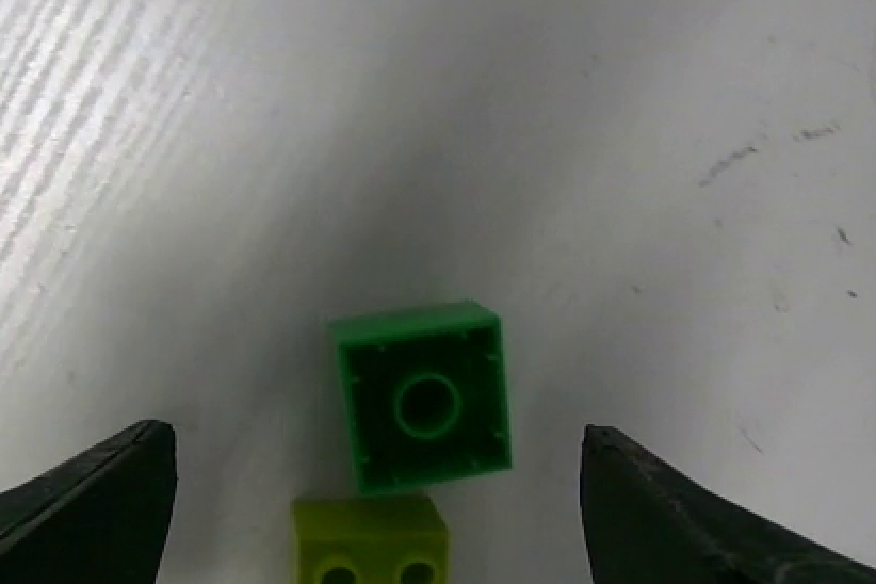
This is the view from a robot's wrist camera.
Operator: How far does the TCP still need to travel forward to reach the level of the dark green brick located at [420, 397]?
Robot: 1.5 cm
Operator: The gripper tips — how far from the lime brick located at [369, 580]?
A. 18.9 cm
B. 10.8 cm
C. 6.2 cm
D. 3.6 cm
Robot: D.
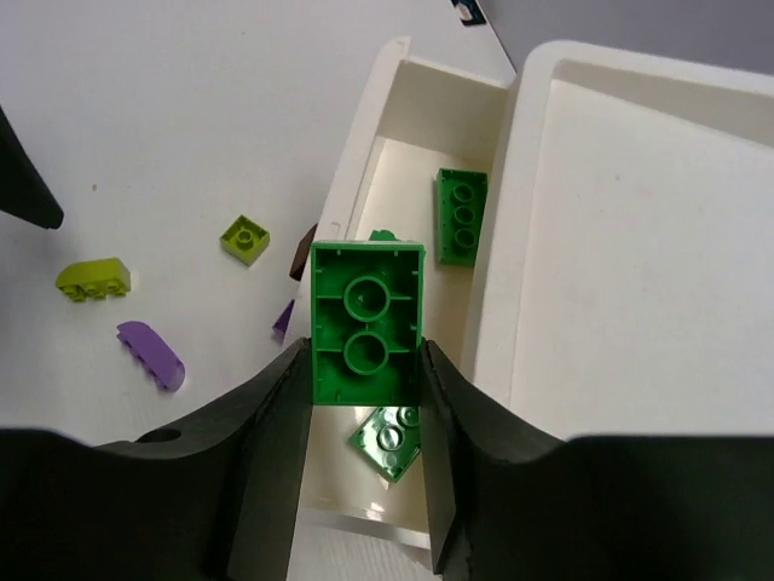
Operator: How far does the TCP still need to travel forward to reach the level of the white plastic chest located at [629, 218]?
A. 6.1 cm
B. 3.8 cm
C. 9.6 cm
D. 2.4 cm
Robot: C.
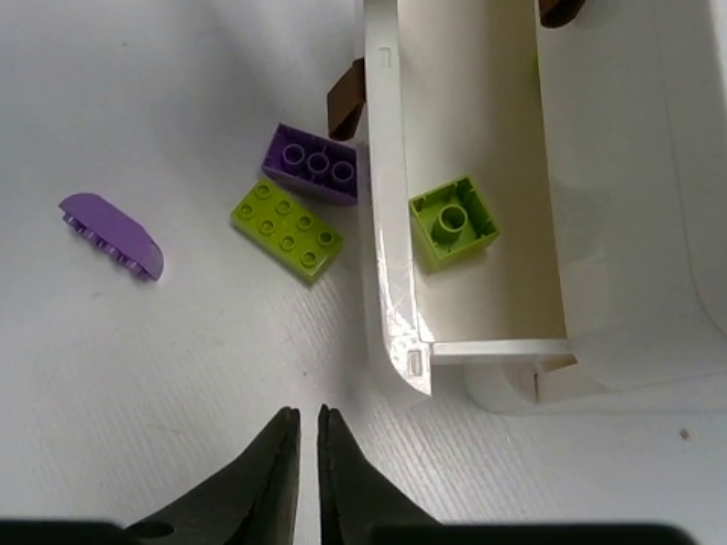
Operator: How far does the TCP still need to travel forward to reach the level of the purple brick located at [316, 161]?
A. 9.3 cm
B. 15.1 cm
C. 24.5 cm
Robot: C.
